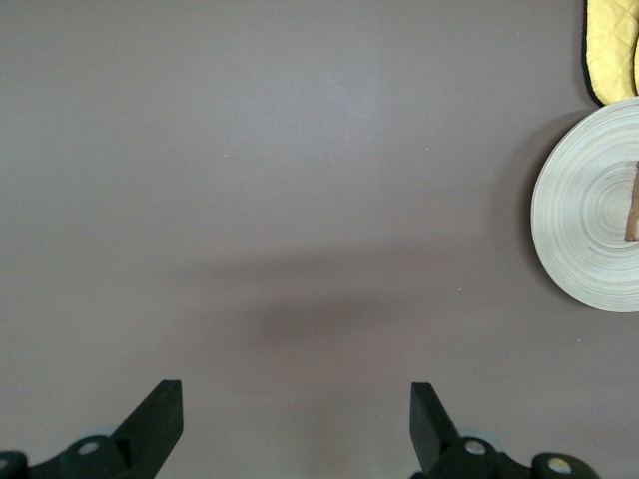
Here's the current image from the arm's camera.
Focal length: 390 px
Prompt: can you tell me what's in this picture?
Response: a plain greyish surface with a white ringed plate holding something brown at the right edge, a yellow quilted item with dark trim above it, and two black gripper fingers at the bottom.

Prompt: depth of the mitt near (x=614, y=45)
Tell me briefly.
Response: The camera is 50.0 cm from the mitt near (x=614, y=45).

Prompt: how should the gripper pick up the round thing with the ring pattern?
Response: grip it by the rim and keep it level so the brown thing on top doesn't slide off.

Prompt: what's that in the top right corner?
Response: a yellow quilted cloth item with dark trim, maybe an oven mitt

